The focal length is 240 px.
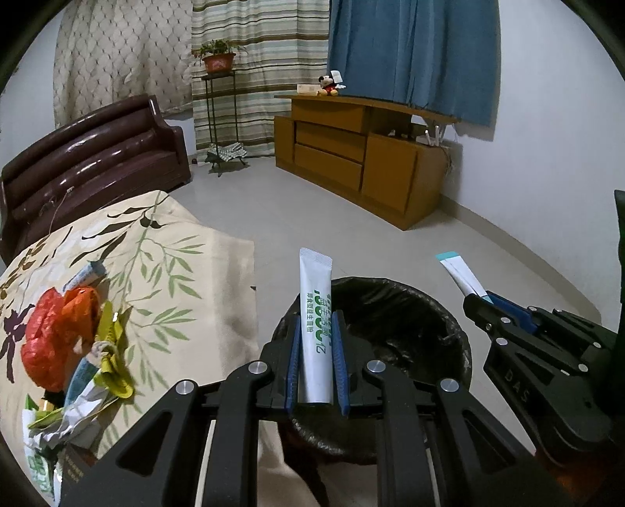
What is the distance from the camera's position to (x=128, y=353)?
12.7 cm

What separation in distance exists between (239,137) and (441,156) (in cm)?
180.8

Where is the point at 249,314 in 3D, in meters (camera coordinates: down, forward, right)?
(0.047, 0.206, -0.060)

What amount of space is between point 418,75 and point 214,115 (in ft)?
5.90

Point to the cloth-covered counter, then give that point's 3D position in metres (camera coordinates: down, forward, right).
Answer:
[187, 280], at (0.016, 0.185, -0.110)

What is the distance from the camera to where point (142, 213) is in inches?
12.40

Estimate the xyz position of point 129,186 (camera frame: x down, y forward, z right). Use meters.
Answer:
(-0.578, 1.350, -1.424)

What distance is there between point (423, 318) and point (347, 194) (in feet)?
4.39

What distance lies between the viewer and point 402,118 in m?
1.23

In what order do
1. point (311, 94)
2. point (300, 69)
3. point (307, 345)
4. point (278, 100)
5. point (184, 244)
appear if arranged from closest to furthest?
point (307, 345)
point (184, 244)
point (311, 94)
point (300, 69)
point (278, 100)

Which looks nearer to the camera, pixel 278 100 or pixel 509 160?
pixel 509 160

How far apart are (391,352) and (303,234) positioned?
976 mm

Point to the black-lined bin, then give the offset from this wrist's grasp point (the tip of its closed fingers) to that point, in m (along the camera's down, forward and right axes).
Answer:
[410, 319], offset (0.050, 0.195, 0.138)

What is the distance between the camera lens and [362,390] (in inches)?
2.69

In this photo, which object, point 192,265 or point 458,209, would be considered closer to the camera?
point 192,265

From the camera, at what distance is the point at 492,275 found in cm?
105.8

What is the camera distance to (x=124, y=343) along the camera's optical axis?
13.3 cm

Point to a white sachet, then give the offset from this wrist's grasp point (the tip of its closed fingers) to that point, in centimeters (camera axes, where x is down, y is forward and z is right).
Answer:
(316, 296), offset (-1.7, -0.5, 0.0)

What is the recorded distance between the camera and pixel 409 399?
5.8 cm

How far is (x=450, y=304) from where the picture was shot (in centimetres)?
91.8
